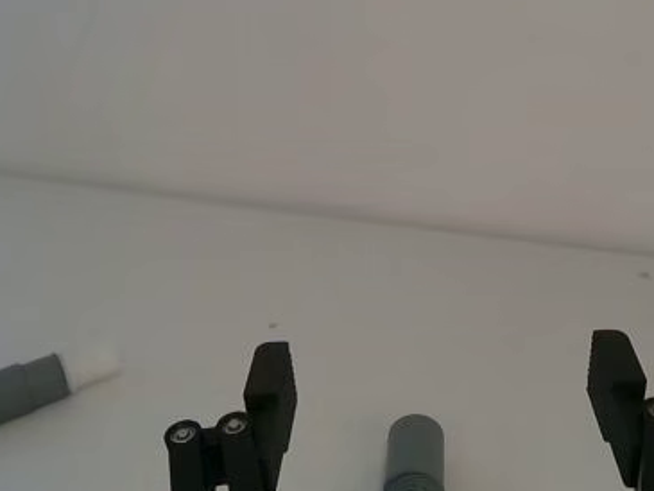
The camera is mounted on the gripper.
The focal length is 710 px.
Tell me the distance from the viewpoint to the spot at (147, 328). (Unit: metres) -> Approximately 0.478 metres.
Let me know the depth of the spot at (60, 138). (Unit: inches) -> Somewhere near 25.8 inches.
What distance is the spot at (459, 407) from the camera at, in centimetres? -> I'd say 40.4 centimetres.
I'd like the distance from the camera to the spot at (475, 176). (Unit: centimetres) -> 56.5 centimetres.
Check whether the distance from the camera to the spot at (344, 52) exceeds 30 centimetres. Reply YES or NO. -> YES
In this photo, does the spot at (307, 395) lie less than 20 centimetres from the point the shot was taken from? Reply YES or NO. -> NO
